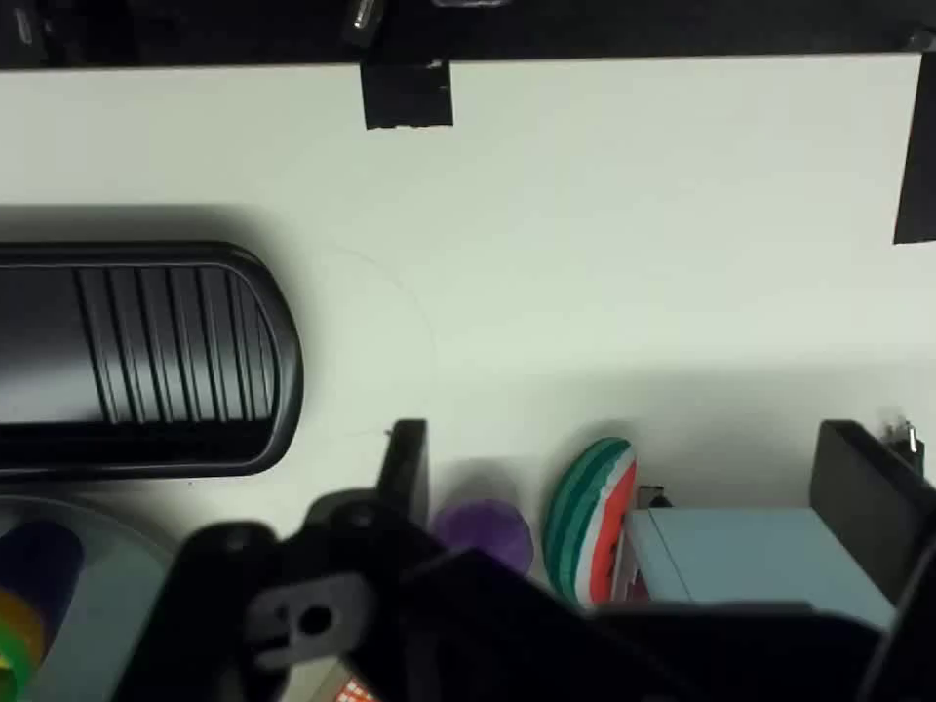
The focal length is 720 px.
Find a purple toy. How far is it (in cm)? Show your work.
Position in the image: (483, 525)
Edge pixels: (438, 511), (532, 545)
Span in the image = sqrt((532 - 438)^2 + (545 - 511)^2) = 100 px
Actual span: about 6.6 cm
Distance from the camera = focal length * actual span / span in the image = 720 * 6.6 / 100 = 47.5 cm
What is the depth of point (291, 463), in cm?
49.1
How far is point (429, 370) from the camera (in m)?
0.471
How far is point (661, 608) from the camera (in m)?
0.098
